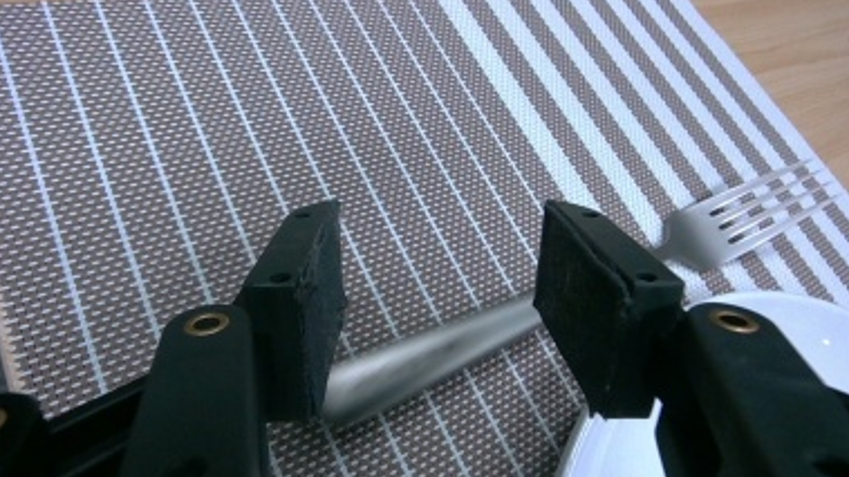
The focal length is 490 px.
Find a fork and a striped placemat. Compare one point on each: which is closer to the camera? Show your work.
Fork: at (713, 229), depth ≈ 17.6 cm
Striped placemat: at (162, 117), depth ≈ 13.5 cm
Depths: 13.5 < 17.6
Closer: striped placemat
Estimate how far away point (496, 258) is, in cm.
14.7
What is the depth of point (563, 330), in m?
0.100
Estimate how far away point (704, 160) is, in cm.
19.7
